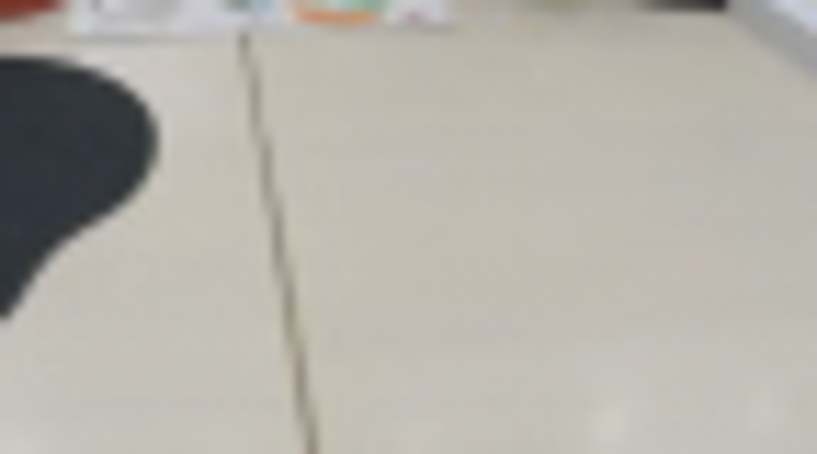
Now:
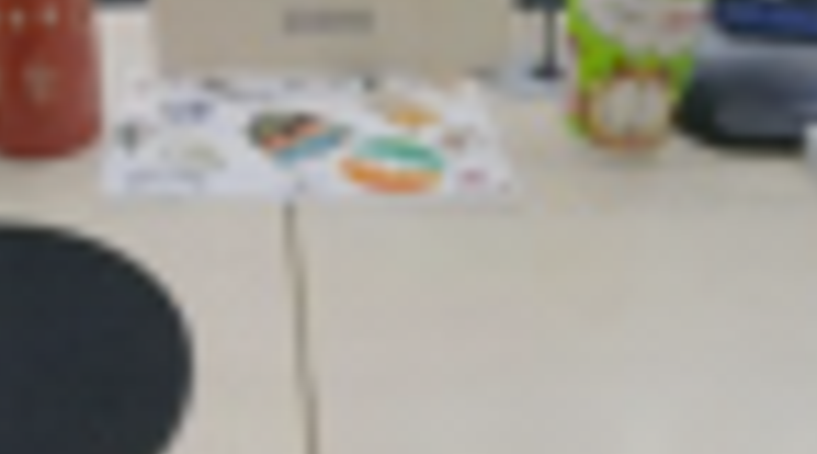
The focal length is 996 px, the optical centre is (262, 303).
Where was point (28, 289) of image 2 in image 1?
[2, 96]
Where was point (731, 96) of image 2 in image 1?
out of view
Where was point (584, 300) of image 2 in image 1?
[521, 94]
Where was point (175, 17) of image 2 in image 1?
out of view
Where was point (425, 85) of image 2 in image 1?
out of view
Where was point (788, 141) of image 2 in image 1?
out of view
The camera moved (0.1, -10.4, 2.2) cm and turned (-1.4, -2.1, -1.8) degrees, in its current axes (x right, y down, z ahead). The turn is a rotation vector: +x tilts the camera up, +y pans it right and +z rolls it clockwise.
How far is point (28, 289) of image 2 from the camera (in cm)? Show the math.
In image 1: (2, 96)
Lens distortion: too large to triangulate
Depth by eye ≈ 42.2 cm
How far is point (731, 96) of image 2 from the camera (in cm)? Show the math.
In image 1: out of view, so can't triangulate
Depth by eye ≈ 52.4 cm
